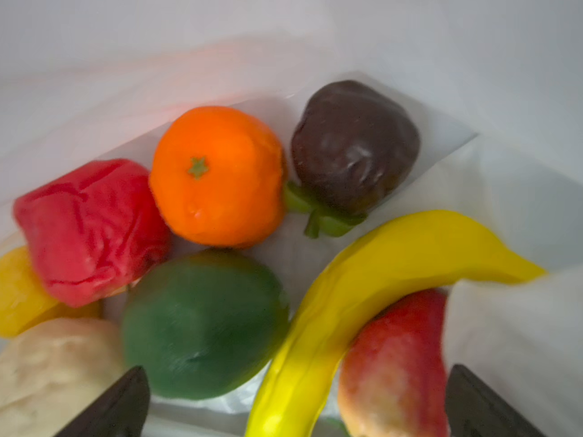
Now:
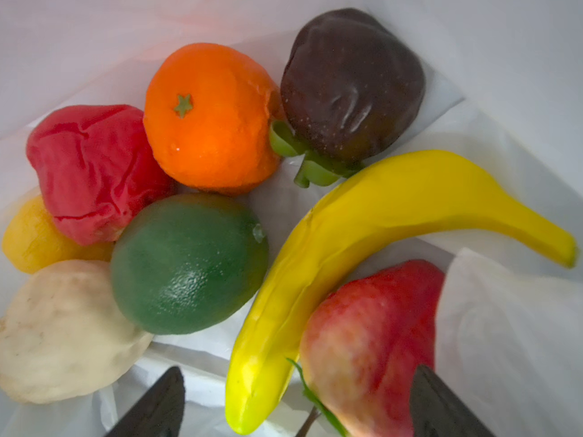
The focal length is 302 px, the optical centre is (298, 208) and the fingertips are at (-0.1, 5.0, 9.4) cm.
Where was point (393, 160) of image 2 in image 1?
[402, 219]
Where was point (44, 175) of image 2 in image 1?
[35, 238]
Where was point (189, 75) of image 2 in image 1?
[203, 138]
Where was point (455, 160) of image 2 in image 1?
[459, 219]
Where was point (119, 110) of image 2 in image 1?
[116, 166]
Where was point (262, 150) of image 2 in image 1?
[276, 206]
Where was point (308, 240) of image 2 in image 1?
[327, 294]
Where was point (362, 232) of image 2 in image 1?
[379, 285]
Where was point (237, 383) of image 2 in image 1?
out of view
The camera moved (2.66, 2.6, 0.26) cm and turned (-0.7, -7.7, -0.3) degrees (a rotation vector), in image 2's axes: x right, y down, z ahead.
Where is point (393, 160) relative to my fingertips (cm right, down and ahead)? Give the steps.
In image 1: (402, 219)
Lens distortion: small
Without the rotation = (402, 219) rotated by (0.7, 7.7, 0.3) degrees = (450, 217)
Parallax in x = 450 − 393 = 57 px
Pixels from centre = 450 − 298 = 152 px
Depth = (focal length × move right − pixels from centre × move ahead) ÷ parallax = (302 × 2.66 − 152 × 0.26) ÷ 57 = (803.32 − 39.52) ÷ 57 = 763.8 ÷ 57 = 13.4 cm
Right of the camera = (x − centre x) × depth ÷ focal length = (393 − 298) × 13.4 ÷ 302 = 4.2 cm
Down from the camera = (y − centre y) × depth ÷ focal length = (160 − 208) × 13.4 ÷ 302 = -2.1 cm
Offset = (right, down, depth) − fingertips = (4.2, -2.1, 13.4) − (-0.1, 5.0, 9.4) = (4.3, -7.1, 4.0) cm
Between the fingers? no
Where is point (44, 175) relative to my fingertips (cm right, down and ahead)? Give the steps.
In image 1: (35, 238)
Lens distortion: small
Without the rotation = (35, 238) rotated by (0.7, 7.7, 0.3) degrees = (99, 230)
Parallax in x = 99 − 44 = 55 px
Pixels from centre = 99 − 298 = -199 px
Depth = (focal length × move right − pixels from centre × move ahead) ÷ parallax = (302 × 2.66 − (-199) × 0.26) ÷ 55 = (803.32 − (-51.74)) ÷ 55 = 855.06 ÷ 55 = 15.5 cm
Right of the camera = (x − centre x) × depth ÷ focal length = (44 − 298) × 15.5 ÷ 302 = -13.0 cm
Down from the camera = (y − centre y) × depth ÷ focal length = (175 − 208) × 15.5 ÷ 302 = -1.7 cm
Offset = (right, down, depth) − fingertips = (-13.0, -1.7, 15.5) − (-0.1, 5.0, 9.4) = (-12.9, -6.7, 6.1) cm
Between the fingers? no
